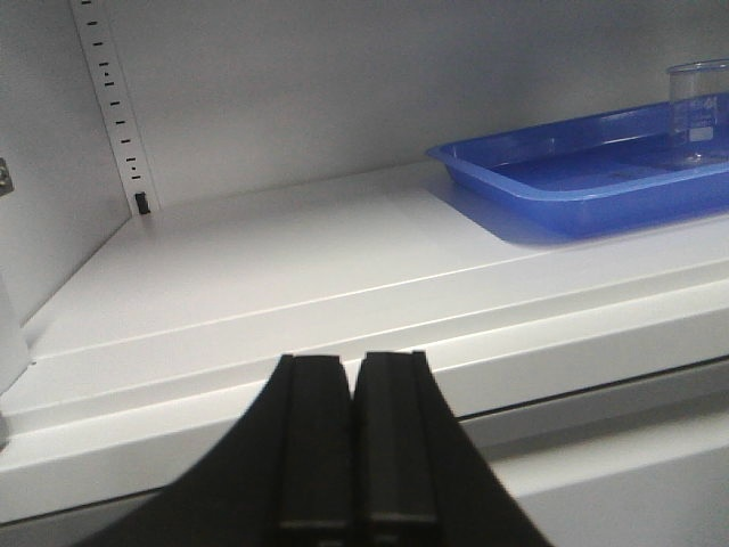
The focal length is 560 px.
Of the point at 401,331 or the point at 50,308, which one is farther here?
the point at 50,308

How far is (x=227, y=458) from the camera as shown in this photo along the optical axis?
0.079 m

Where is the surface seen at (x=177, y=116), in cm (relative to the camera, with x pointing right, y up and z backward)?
(-18.8, 14.1, -60.4)

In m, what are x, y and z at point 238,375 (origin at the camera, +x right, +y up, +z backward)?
(-0.050, -0.055, -0.246)

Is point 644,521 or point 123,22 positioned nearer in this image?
point 644,521

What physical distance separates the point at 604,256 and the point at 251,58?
44.0 centimetres

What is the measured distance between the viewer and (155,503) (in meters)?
0.069

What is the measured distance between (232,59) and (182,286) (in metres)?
0.324

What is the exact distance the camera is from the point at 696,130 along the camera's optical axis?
421 millimetres

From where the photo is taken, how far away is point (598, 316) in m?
0.253

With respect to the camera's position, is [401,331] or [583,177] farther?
[583,177]

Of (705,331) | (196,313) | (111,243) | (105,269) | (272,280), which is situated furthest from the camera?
(111,243)

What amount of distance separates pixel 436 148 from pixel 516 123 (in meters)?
0.195

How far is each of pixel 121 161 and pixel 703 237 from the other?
53.4cm

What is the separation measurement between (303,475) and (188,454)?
0.164m

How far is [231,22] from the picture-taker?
0.588 m

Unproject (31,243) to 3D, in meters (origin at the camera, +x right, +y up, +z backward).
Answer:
(-0.210, 0.004, -0.371)

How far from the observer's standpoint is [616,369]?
0.244m

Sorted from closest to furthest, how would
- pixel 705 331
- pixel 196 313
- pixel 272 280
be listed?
pixel 705 331
pixel 196 313
pixel 272 280

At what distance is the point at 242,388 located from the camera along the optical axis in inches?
9.55

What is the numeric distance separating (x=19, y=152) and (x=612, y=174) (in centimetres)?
43.6

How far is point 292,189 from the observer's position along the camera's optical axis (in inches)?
24.28

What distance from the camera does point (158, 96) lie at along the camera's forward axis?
59.6 centimetres
